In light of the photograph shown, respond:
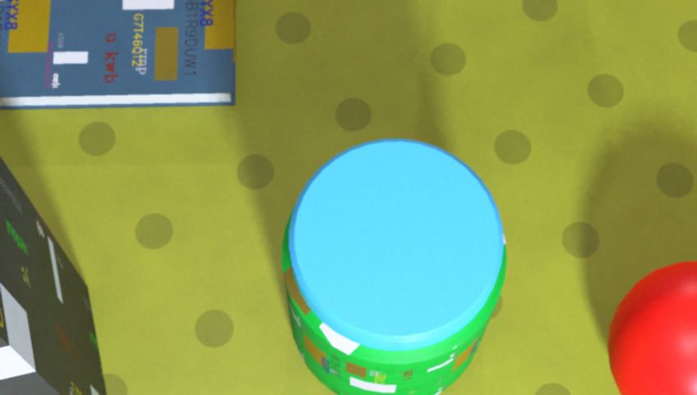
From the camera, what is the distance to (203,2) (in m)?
0.58

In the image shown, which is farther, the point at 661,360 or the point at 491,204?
the point at 661,360

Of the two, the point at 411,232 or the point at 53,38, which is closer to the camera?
the point at 411,232

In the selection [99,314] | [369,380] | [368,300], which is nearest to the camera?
[368,300]

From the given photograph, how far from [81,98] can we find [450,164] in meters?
0.20

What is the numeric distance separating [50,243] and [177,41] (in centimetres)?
13.8

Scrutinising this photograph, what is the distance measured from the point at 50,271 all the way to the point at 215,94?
14.3 cm

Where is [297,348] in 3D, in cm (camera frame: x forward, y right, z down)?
(53.5, -2.1, 6.2)

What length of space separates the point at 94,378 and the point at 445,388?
141 millimetres

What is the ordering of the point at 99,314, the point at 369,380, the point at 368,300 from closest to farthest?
the point at 368,300 < the point at 369,380 < the point at 99,314

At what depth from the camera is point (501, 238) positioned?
0.45 metres

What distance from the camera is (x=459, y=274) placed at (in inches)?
17.49

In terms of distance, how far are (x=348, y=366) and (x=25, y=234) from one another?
0.13 meters

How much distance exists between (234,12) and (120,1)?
5.2 cm

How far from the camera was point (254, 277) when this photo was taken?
55.6 centimetres

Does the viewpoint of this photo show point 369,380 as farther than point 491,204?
Yes

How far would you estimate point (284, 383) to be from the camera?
0.54 meters

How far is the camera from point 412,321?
1.439ft

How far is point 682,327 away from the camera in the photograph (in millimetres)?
484

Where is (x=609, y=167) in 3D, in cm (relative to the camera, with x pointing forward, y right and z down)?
(57.4, 11.6, -1.3)

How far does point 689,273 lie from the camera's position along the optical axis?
1.638 ft

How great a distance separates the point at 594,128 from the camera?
580 mm

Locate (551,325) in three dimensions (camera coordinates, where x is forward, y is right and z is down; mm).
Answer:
(549, 86, 54)
